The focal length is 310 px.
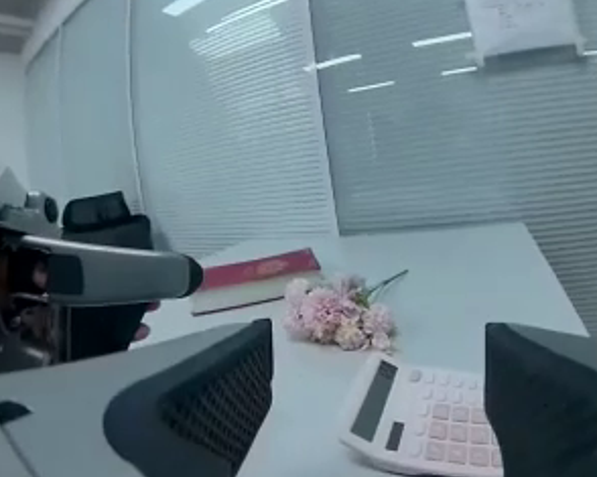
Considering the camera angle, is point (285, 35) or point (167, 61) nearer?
point (285, 35)

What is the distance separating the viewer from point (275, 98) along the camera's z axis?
106.0 centimetres

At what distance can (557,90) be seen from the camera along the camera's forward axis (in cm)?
60.5

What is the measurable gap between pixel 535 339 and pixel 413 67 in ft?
3.142

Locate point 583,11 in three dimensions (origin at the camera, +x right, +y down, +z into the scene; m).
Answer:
(0.804, -0.636, 0.478)

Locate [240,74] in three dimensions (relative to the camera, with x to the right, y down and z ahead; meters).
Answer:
(-0.251, -0.630, 1.110)

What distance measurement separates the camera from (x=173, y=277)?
0.177 metres

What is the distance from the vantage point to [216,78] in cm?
117.8

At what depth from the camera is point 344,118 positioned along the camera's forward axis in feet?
3.154

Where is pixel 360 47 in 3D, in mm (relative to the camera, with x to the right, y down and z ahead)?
(182, -620, 861)

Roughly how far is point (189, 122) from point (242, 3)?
0.562 m

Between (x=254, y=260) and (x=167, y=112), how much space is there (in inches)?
40.26

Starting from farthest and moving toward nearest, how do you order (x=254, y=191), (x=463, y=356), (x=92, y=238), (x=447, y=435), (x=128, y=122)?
1. (x=128, y=122)
2. (x=92, y=238)
3. (x=254, y=191)
4. (x=463, y=356)
5. (x=447, y=435)

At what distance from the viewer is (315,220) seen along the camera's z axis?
1.113m

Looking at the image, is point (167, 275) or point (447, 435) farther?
point (447, 435)

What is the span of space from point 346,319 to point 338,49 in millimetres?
884

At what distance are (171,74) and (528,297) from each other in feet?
5.192

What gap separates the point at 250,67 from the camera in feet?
3.544

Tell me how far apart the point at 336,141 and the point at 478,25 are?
595 mm

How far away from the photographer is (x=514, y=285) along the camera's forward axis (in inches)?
18.10

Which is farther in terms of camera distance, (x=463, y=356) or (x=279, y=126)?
(x=279, y=126)

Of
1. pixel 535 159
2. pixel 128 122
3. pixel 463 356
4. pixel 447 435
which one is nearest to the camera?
pixel 447 435

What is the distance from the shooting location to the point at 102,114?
1691 mm
